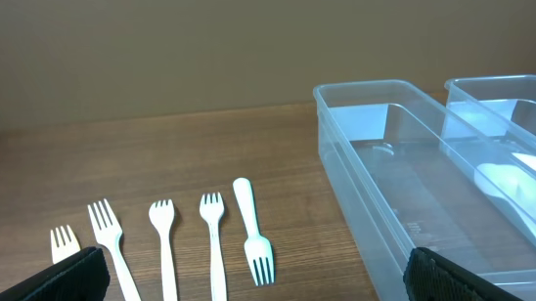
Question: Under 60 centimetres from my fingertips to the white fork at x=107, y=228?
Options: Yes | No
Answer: Yes

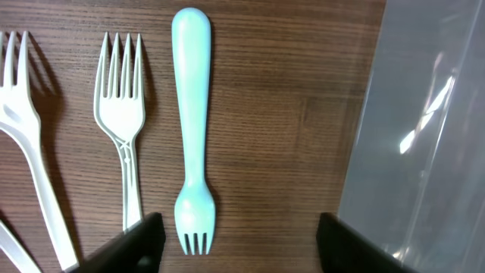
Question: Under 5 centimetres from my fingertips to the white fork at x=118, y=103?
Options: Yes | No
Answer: No

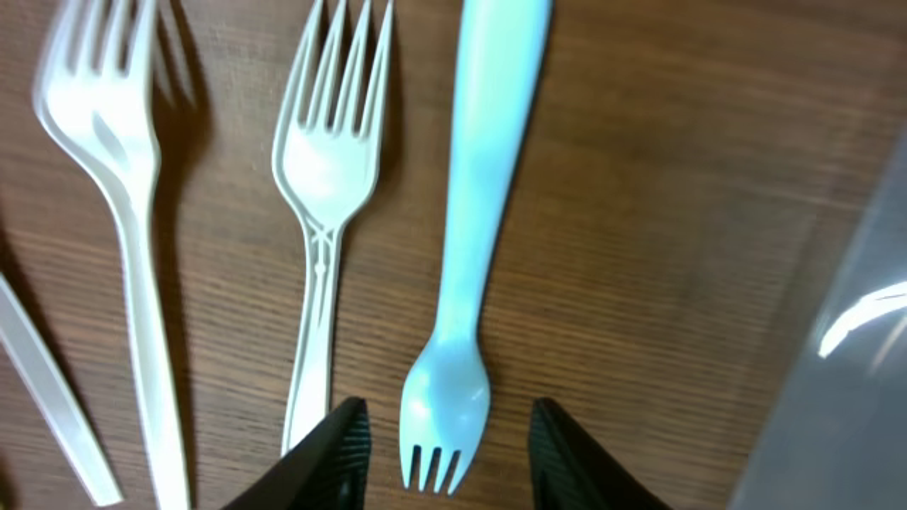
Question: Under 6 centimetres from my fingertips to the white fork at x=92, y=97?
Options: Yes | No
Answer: No

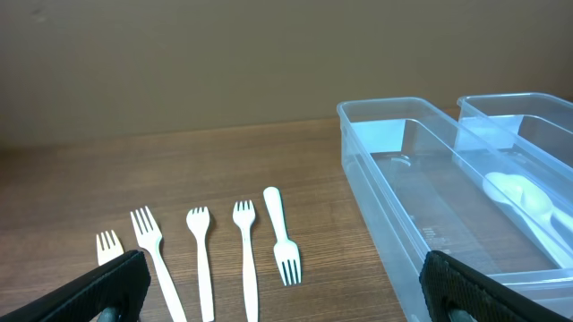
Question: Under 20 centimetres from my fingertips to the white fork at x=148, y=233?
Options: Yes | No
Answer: No

